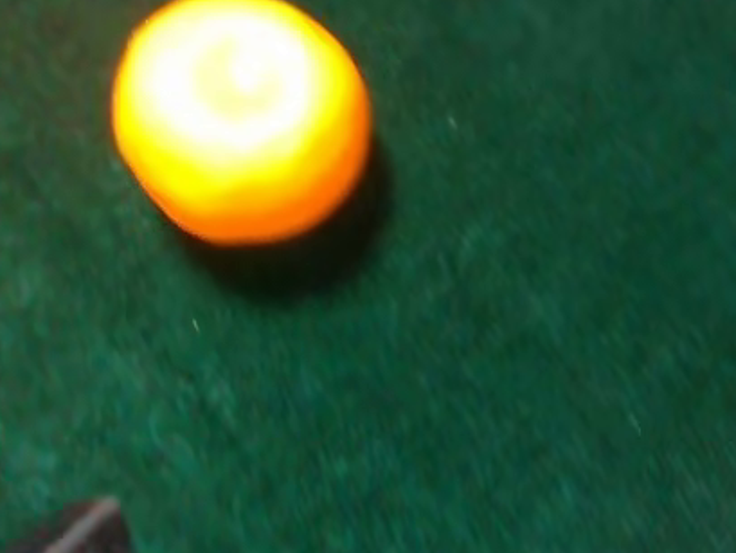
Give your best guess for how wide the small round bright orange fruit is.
3.0 inches.
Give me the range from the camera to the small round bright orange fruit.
12.6 inches.
